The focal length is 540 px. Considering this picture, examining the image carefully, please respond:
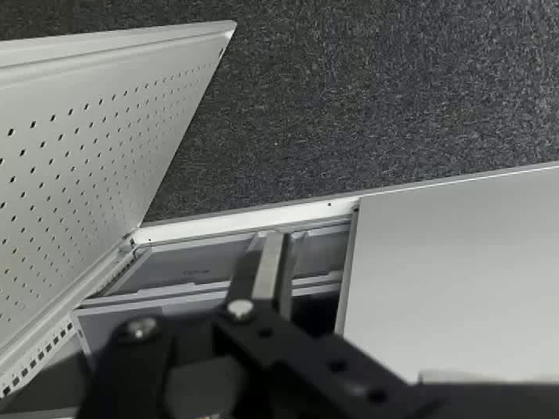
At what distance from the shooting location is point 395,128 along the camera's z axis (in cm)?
126.3

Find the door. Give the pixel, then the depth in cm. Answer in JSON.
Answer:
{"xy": [32, 165], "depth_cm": 68.5}

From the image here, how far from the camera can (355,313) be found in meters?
0.83

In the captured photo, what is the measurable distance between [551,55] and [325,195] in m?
0.62

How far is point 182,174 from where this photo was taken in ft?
4.64

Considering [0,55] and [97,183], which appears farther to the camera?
[97,183]

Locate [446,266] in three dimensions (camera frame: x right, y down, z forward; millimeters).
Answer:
(280, 95, 885)

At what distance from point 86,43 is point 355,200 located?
2.660 ft

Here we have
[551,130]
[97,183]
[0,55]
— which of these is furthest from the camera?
[551,130]

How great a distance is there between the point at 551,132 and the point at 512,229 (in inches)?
15.39

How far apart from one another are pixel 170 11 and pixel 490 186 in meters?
0.84

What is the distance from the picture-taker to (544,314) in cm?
69.2

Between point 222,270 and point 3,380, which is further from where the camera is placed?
point 222,270

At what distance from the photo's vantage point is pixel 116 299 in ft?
3.95

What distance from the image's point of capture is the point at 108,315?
3.923ft

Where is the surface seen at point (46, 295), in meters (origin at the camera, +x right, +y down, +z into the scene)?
(-0.429, 0.158, 1.056)

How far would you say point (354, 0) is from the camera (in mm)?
1181

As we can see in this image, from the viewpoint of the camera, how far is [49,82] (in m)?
0.61
